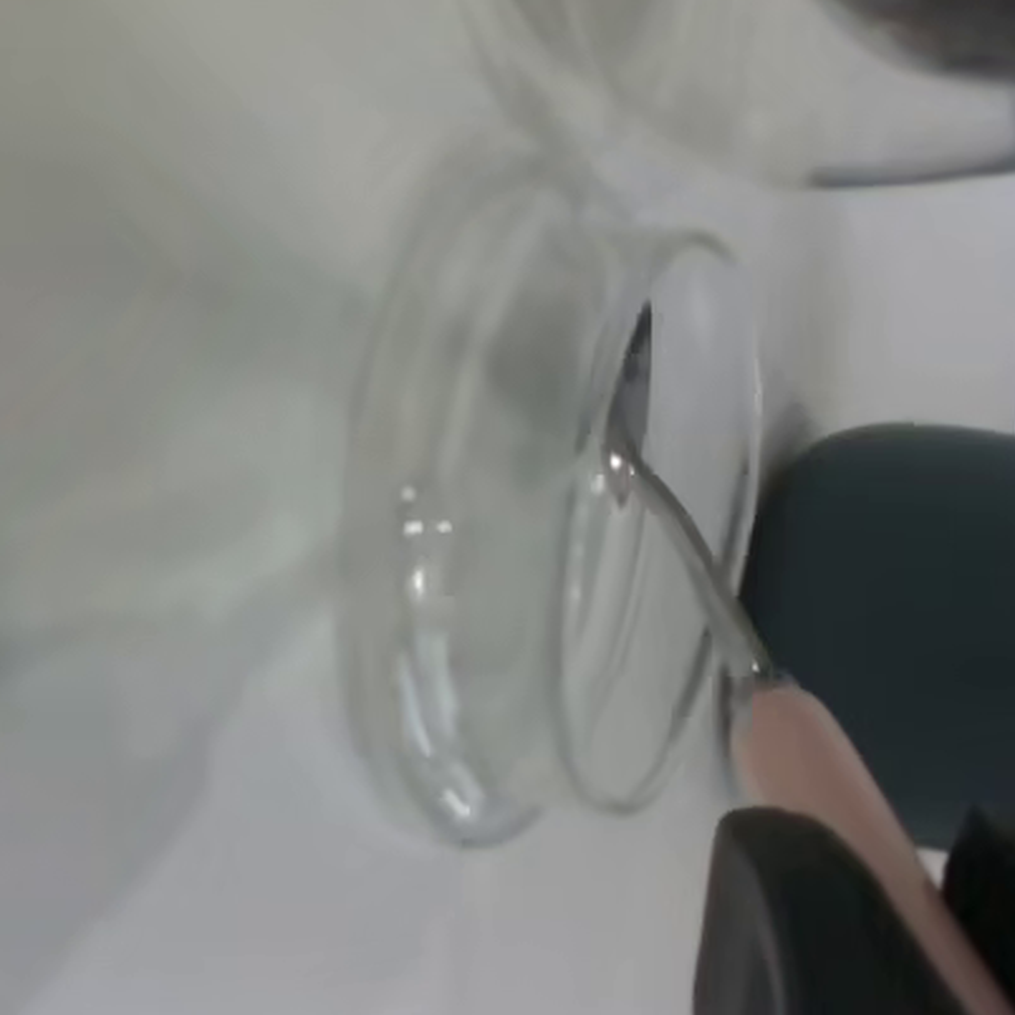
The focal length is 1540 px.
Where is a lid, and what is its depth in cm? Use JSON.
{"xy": [523, 624], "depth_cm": 23.5}
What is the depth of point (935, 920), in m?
0.108
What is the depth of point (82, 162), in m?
0.132
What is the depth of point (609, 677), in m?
0.275
